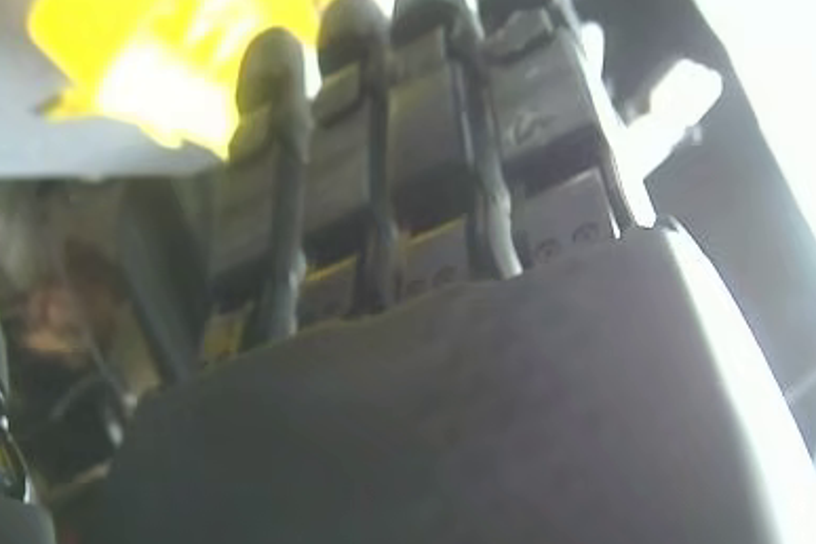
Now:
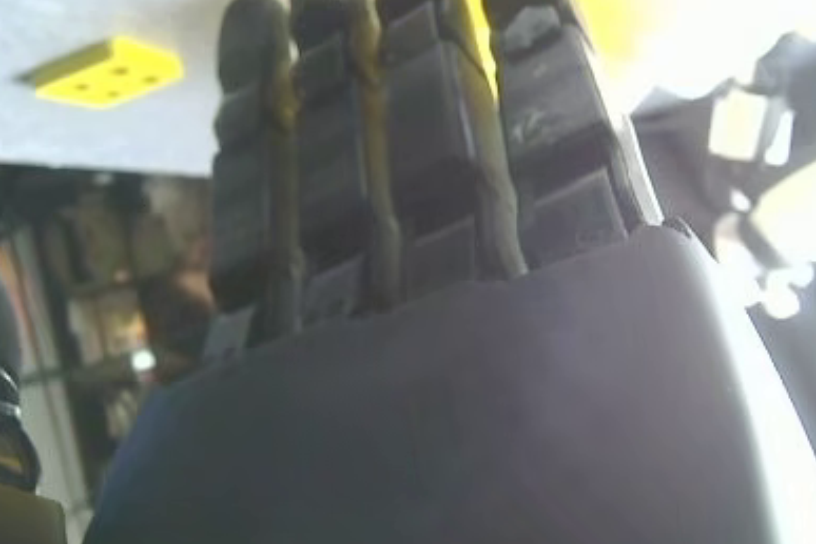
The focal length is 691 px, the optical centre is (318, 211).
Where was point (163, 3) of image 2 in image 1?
out of view
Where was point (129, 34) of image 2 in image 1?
out of view
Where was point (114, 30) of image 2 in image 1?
out of view
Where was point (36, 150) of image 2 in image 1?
out of view
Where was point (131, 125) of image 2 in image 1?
out of view
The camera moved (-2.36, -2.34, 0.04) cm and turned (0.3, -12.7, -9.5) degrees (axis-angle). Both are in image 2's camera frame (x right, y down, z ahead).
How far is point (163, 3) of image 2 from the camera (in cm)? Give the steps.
In image 1: out of view, so can't triangulate
Depth ≈ 22.1 cm
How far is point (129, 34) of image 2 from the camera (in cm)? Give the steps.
In image 1: out of view, so can't triangulate
Depth ≈ 23.9 cm
